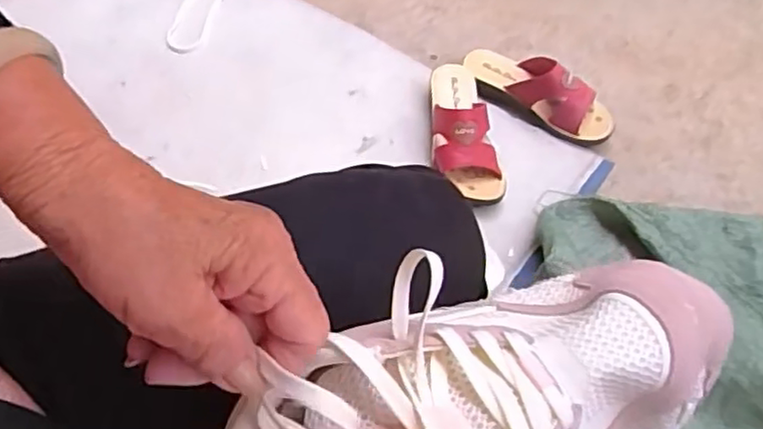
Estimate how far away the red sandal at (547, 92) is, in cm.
93.1
